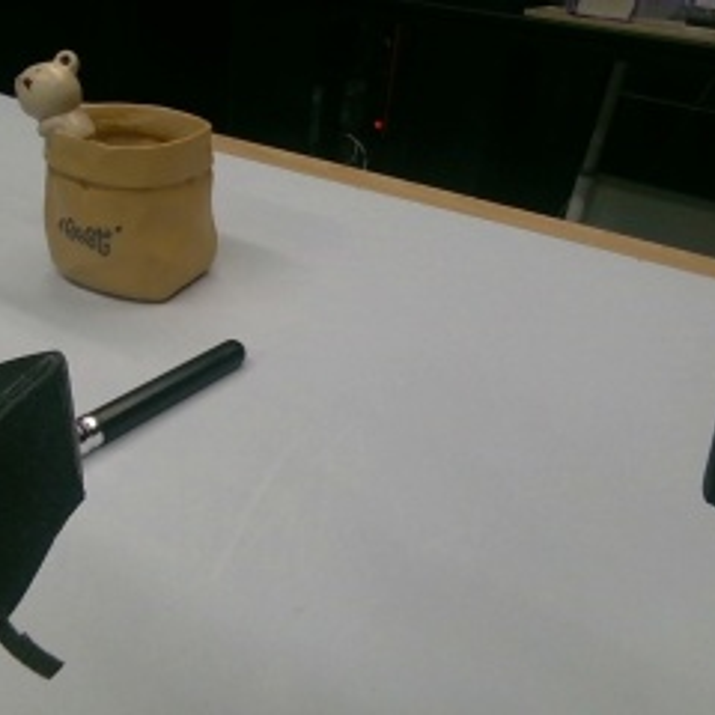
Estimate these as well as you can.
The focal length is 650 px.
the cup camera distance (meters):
0.287
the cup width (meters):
0.077
